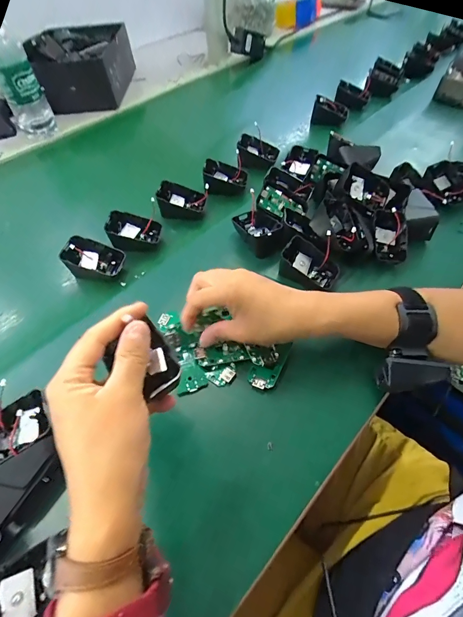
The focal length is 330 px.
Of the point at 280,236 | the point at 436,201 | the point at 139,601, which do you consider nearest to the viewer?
the point at 139,601

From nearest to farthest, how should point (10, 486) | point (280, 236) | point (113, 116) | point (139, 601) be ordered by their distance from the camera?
point (139, 601) < point (10, 486) < point (280, 236) < point (113, 116)

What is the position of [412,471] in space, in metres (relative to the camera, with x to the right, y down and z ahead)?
(0.233, 0.210, 0.423)

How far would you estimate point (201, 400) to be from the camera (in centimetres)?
36.3

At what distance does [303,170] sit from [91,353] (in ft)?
1.392

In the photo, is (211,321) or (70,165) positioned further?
(70,165)

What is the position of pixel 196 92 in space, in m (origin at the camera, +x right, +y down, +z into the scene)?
(-0.095, -0.586, 0.894)

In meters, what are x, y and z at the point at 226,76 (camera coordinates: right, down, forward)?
(-0.012, -0.604, 0.859)

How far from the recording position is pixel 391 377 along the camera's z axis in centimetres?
30.8

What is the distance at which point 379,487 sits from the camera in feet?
1.379

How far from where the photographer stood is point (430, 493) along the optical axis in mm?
402

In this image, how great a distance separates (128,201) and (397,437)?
0.707 m

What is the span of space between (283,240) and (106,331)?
25.6 cm

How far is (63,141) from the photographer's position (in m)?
0.657

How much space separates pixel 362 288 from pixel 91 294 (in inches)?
13.66

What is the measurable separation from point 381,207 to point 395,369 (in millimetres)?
230

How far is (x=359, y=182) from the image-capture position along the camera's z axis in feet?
1.413

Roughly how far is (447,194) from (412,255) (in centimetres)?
12.7

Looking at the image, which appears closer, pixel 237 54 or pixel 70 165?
pixel 70 165

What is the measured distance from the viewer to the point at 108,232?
0.423 metres

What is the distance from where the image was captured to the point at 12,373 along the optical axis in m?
0.368

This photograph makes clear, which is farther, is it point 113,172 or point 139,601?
point 113,172

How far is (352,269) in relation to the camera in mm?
413
